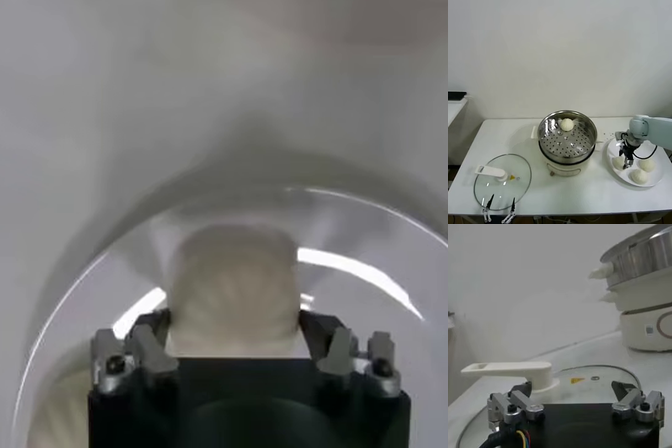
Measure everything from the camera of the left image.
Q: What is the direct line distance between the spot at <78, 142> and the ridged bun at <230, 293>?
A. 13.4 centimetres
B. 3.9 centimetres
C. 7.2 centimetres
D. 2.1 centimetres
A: A. 13.4 centimetres
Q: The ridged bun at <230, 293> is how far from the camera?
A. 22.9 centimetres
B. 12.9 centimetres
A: A. 22.9 centimetres
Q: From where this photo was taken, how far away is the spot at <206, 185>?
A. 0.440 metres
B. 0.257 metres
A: B. 0.257 metres
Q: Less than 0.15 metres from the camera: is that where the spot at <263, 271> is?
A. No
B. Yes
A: A. No
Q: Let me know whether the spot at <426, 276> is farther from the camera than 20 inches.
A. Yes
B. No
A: B. No
